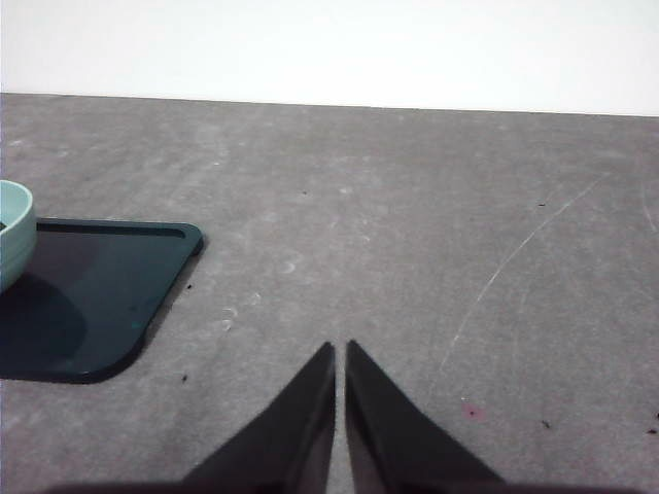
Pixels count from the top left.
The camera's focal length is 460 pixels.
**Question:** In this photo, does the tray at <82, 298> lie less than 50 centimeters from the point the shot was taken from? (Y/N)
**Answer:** Y

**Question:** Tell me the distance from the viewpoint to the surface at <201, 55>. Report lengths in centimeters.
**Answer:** 67 centimeters

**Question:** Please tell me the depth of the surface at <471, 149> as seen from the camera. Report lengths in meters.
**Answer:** 0.55 meters

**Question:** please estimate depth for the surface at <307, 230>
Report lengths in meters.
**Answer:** 0.40 meters

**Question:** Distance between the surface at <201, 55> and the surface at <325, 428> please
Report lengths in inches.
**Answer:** 27 inches

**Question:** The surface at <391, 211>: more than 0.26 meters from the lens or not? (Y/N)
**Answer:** Y

